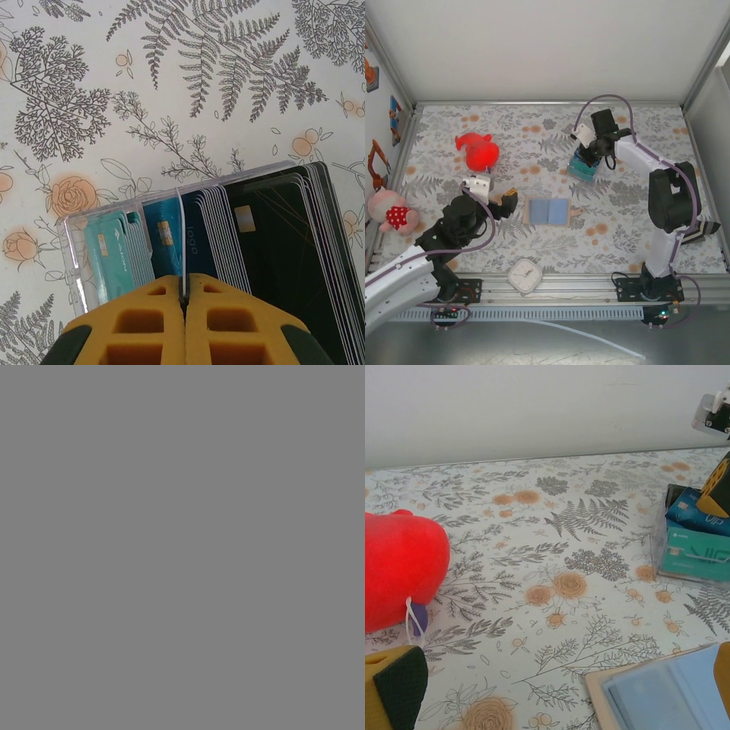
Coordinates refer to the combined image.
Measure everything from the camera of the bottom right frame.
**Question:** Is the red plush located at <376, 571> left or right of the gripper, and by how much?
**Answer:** Left 0.156 m.

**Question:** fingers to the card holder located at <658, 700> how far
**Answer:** Around 0.224 m.

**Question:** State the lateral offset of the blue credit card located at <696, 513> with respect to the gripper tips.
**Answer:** Right 0.164 m.

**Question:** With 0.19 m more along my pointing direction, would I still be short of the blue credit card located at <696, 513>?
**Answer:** Yes.

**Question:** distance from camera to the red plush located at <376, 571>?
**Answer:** Around 0.242 m.

